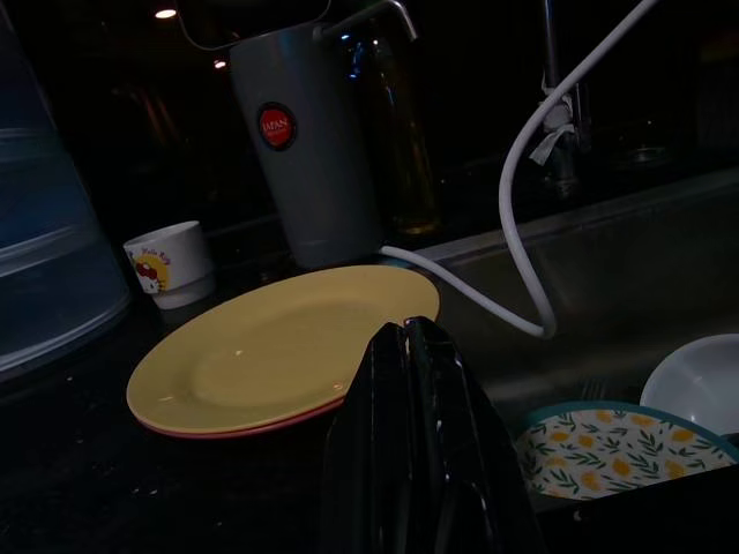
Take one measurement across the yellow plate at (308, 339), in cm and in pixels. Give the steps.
True size ≈ 20.5 cm
Edge pixels: (131, 408), (436, 291)
Size in pixels = √((436 - 131)² + (408 - 291)²) = 327 px
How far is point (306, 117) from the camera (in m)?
0.475
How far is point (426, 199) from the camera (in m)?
0.574
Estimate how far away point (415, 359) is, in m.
0.086
